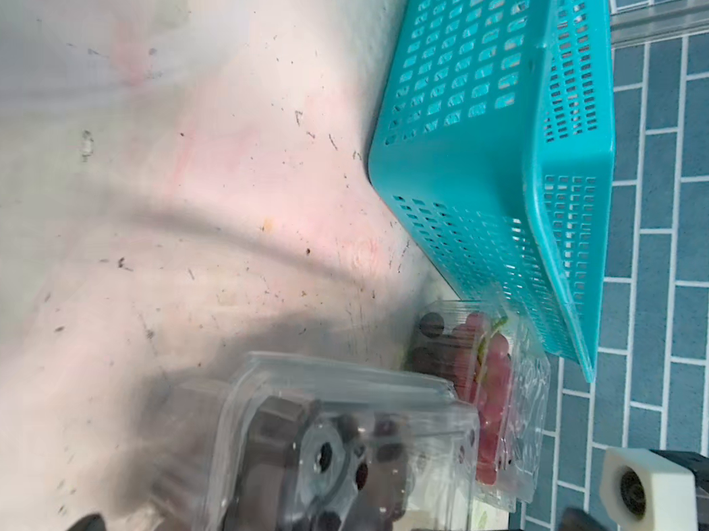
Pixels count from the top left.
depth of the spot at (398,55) It's roughly 284 mm from the lens.
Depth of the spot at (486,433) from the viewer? Somewhere near 306 mm.
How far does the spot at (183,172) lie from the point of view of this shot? About 166 mm from the camera.
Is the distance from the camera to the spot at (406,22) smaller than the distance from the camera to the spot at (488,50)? Nope.
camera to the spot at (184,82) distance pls It's 164 mm away.
